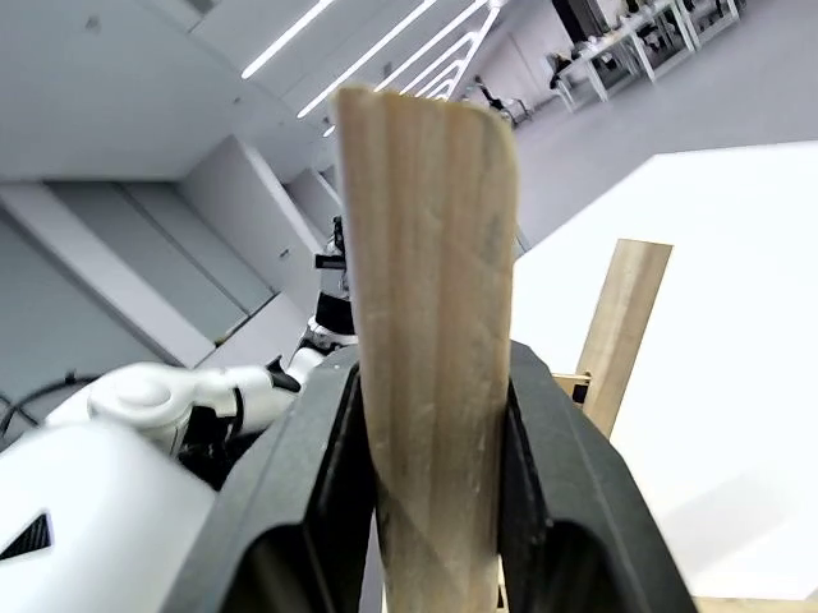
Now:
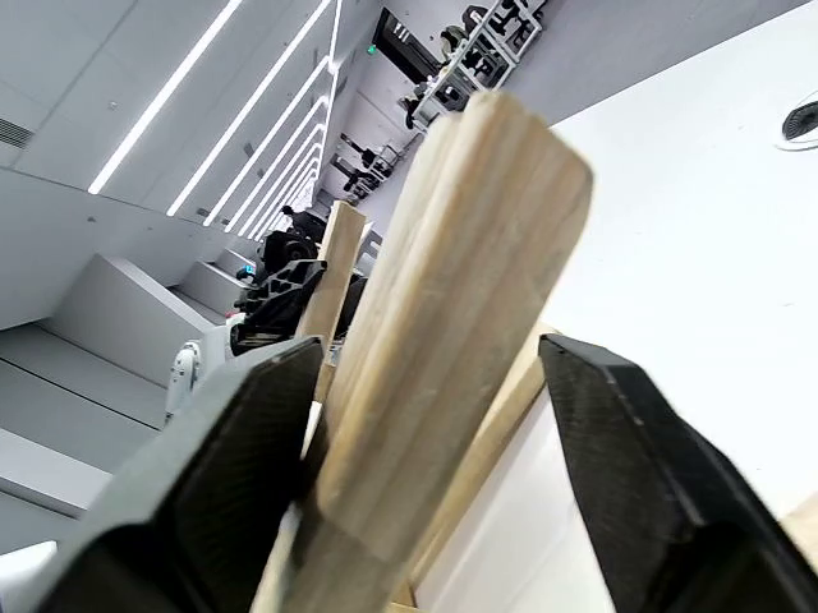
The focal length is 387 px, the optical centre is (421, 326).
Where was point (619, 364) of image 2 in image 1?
on the gripper
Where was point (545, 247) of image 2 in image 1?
moved
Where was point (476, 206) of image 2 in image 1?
moved
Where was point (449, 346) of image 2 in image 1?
moved
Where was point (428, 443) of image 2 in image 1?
moved
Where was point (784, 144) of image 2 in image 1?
out of view
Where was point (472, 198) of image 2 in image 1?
moved
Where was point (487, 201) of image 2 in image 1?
moved
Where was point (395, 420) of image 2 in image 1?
moved
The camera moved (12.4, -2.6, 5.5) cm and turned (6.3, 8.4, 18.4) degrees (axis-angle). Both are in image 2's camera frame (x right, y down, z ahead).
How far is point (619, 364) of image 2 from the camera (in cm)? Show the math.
Same point in image 1: it moves with the camera, so can't triangulate
Depth ~ 7.4 cm
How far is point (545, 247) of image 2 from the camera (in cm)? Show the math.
Same point in image 1: it moved, so can't triangulate
Depth ~ 6.8 cm
